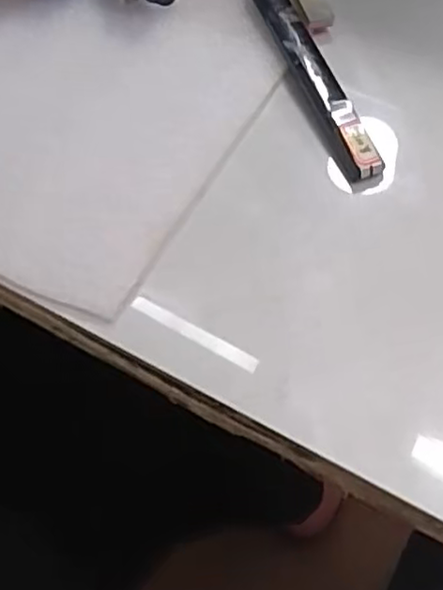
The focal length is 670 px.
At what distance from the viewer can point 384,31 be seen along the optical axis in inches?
11.78

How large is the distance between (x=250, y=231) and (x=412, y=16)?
0.15 m

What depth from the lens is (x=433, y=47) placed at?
0.29 metres

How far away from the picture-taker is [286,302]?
0.25m

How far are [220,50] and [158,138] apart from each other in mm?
57

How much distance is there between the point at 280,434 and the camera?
0.23 m

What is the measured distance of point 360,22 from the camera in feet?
1.00

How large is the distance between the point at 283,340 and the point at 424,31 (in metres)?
0.17

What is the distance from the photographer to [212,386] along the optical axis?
23.5 centimetres

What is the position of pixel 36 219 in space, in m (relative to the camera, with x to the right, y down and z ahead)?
(-0.071, -0.031, 0.272)

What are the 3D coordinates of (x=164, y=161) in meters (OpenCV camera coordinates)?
(-0.023, -0.055, 0.273)

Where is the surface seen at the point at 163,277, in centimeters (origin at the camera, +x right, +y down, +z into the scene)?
(-2.0, -0.8, 25.3)

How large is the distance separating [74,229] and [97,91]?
0.07m

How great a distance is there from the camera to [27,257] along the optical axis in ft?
0.86

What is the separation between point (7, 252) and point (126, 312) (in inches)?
2.09

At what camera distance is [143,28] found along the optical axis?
12.30 inches

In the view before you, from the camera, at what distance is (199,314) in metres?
0.25
